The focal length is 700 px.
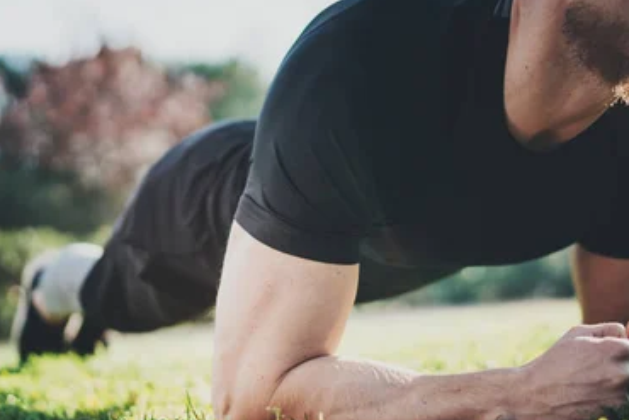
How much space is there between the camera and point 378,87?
2037 millimetres

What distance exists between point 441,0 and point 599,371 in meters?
1.30

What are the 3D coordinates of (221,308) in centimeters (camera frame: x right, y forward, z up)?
(-27, 204, -29)

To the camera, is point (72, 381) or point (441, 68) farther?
point (72, 381)

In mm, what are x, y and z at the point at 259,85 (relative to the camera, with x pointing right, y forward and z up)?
(-2664, 34655, 5998)

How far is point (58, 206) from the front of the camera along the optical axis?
71.4ft

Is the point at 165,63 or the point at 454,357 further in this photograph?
the point at 165,63

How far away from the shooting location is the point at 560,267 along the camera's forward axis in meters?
21.2

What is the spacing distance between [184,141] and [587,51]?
84.9 inches

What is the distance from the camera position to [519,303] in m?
18.0

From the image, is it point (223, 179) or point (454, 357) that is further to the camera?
point (454, 357)

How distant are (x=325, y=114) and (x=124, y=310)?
7.83ft

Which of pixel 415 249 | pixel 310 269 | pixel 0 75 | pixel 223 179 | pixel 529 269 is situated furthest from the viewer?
pixel 0 75

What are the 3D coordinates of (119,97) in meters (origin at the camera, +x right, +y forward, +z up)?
(-6.30, 23.28, 3.62)

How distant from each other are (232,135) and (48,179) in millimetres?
21298

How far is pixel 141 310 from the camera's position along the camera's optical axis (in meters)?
3.80

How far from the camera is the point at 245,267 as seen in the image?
1.99 m

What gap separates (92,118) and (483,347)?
66.7 feet

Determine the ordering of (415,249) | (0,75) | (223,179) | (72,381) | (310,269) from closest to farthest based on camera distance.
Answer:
(310,269) < (415,249) < (223,179) < (72,381) < (0,75)

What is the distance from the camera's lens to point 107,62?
23620mm

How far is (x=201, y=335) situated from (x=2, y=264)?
3548mm

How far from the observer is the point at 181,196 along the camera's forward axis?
330cm

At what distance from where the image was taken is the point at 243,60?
33926mm
